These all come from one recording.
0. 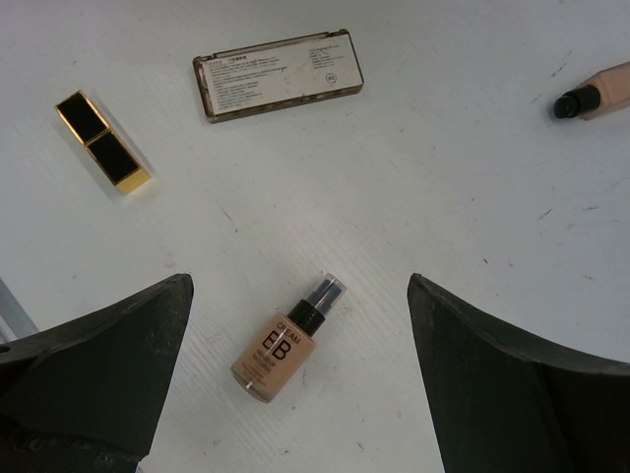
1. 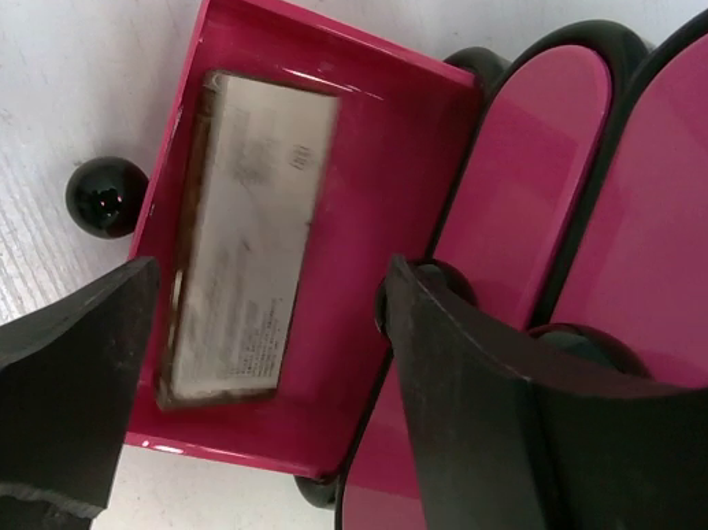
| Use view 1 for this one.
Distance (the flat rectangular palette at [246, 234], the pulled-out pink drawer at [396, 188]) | 0.078m |
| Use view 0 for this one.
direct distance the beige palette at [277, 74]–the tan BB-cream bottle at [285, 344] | 0.205m |
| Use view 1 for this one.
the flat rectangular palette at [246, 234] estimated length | 0.125m |
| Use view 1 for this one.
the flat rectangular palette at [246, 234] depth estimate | 0.204m |
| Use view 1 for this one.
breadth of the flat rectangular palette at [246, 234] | 0.048m |
